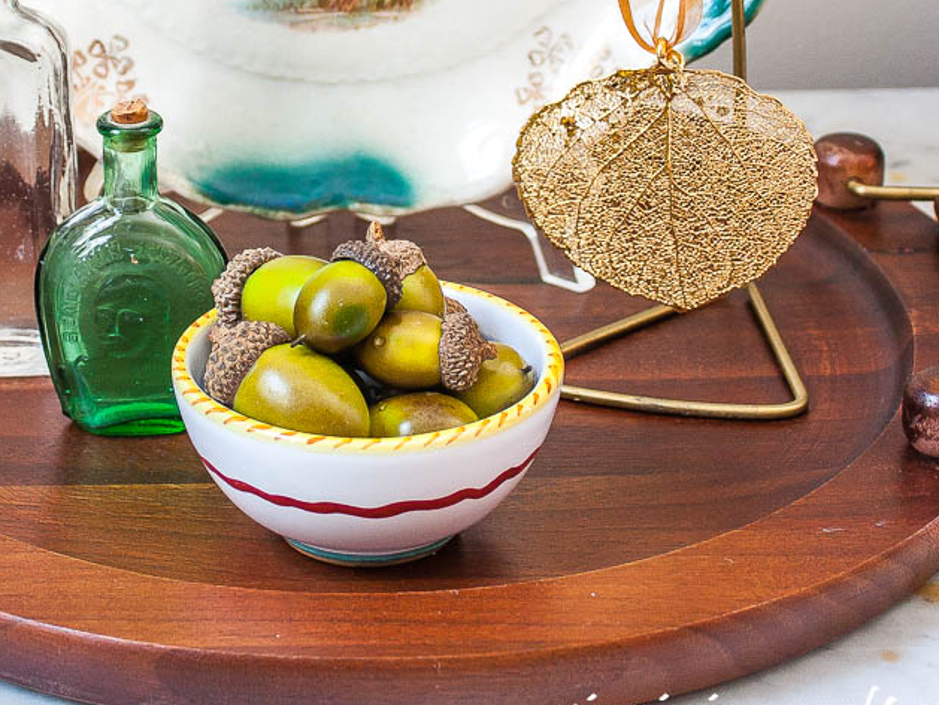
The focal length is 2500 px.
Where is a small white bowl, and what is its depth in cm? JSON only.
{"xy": [373, 471], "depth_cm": 62.7}
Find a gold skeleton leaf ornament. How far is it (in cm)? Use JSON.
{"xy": [660, 124], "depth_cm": 73.6}
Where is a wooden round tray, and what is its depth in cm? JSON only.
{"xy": [435, 626], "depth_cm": 62.7}
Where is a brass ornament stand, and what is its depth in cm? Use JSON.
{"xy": [753, 290], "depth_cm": 78.7}
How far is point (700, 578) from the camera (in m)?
0.644
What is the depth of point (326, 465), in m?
0.628
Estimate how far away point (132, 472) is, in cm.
71.2
